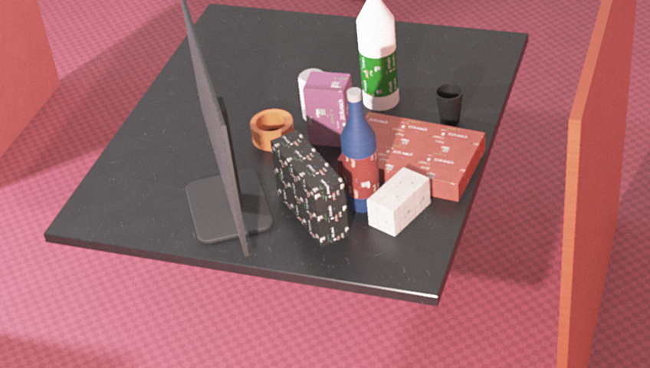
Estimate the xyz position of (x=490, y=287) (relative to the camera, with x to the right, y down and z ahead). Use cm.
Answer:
(45.6, 28.4, 330.8)

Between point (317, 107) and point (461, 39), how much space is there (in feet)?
1.848

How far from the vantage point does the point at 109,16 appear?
4.609 metres

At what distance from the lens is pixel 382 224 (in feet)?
8.520

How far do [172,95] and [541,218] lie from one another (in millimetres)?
1153

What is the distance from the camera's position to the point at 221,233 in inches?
103.77

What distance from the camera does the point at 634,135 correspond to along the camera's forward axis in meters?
3.764

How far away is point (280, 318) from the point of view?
3.287 meters

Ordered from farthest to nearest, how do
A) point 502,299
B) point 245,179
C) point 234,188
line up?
point 502,299 > point 245,179 > point 234,188

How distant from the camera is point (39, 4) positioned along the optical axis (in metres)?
4.730

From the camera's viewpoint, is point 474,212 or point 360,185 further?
point 474,212

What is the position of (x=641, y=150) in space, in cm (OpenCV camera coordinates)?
(97.6, -10.3, 370.3)

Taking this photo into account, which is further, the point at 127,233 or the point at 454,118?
the point at 454,118

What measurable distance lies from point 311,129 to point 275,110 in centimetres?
12.1

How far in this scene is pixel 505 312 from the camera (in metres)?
3.230

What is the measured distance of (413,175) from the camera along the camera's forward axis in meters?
2.632

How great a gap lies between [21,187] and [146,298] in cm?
71.4
